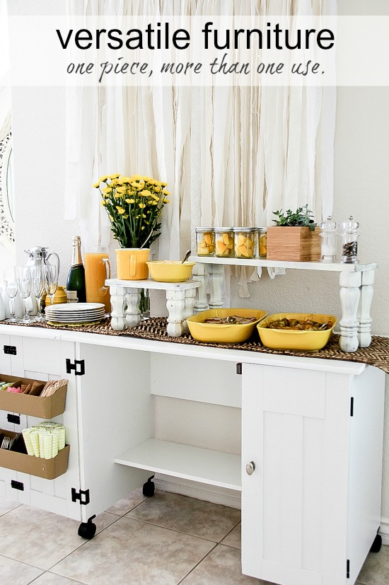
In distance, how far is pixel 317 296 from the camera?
2408mm

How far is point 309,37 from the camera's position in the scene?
2.26m

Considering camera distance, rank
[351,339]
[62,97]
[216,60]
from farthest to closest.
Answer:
[62,97] → [216,60] → [351,339]

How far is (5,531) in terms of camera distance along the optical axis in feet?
8.27

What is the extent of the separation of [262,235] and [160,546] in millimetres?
1307

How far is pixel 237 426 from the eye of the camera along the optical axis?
8.65ft

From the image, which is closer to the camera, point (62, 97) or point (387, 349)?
point (387, 349)

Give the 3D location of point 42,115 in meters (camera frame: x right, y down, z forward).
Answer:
(-0.78, -0.91, 3.05)

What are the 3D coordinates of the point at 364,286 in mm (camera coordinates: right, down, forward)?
(585, -22, 2047)

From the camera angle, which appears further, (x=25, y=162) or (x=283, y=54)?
(x=25, y=162)

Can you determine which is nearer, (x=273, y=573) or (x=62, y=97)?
(x=273, y=573)

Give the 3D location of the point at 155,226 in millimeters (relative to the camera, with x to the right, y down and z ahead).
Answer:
(-172, -288, 2611)

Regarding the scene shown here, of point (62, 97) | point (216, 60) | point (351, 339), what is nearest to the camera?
point (351, 339)

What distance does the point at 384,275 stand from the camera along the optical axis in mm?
2262

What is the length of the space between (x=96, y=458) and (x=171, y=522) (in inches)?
18.0

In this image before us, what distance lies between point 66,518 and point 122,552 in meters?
0.41

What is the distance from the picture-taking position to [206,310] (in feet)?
7.88

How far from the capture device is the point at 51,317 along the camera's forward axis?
254 centimetres

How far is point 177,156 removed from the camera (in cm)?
257

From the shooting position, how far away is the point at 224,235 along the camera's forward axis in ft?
7.52

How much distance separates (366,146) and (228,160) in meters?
0.56

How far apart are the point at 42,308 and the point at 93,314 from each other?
1.35 feet

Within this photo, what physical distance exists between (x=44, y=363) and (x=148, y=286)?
57 centimetres
